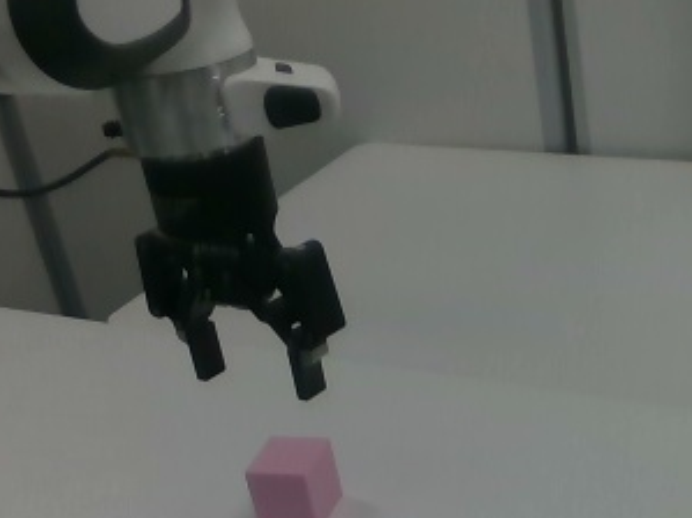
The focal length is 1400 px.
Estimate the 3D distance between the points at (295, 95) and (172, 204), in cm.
9.9
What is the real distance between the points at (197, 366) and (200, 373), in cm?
0.5
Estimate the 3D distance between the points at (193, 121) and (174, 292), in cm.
17.1
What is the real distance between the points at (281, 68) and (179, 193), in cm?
9.6
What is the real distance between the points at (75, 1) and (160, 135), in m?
0.121
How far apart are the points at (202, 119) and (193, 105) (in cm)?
0.9
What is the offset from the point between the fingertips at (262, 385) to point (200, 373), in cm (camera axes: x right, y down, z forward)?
-4.5, -0.9, 1.3
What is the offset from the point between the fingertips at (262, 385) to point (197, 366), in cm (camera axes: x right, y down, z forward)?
-4.6, -1.3, 1.0
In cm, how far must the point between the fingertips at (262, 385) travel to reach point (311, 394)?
4.9
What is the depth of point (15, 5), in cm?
69.5
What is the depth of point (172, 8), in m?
0.753
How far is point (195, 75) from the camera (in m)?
0.800
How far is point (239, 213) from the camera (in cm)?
84.9
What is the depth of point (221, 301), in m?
0.902
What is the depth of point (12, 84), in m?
0.738
